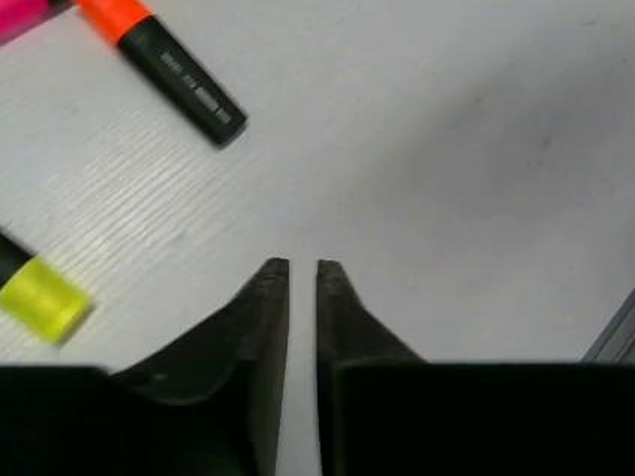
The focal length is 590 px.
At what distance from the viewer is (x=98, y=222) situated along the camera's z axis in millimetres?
288

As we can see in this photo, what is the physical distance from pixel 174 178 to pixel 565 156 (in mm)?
245

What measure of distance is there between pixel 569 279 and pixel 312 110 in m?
0.187

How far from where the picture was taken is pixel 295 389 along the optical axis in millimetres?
302

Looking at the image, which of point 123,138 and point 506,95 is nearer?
point 123,138

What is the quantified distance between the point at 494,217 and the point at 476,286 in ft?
0.142

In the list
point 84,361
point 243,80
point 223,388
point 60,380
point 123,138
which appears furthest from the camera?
point 243,80

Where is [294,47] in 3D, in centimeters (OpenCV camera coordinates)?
(-1.3, -11.0, 33.4)

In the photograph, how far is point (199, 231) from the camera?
302mm

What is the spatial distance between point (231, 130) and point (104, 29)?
0.273 feet

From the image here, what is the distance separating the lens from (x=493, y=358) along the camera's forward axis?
33.3 centimetres

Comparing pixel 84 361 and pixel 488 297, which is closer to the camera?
pixel 84 361

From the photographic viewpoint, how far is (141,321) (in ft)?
0.941

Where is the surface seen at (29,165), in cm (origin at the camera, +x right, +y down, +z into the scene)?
(-14.0, -3.5, 28.4)

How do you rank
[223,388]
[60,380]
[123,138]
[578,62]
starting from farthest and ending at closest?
1. [578,62]
2. [123,138]
3. [223,388]
4. [60,380]

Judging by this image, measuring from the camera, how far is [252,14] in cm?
33.0

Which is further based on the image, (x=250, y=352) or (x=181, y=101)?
(x=181, y=101)

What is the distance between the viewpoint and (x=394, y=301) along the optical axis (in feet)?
1.049

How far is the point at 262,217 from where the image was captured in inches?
12.28

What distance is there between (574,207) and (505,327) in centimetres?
9.4

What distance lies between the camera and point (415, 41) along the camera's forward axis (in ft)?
1.171

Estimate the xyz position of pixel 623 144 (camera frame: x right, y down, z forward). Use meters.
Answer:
(0.207, -0.063, 0.389)

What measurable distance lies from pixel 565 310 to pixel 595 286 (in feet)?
0.093
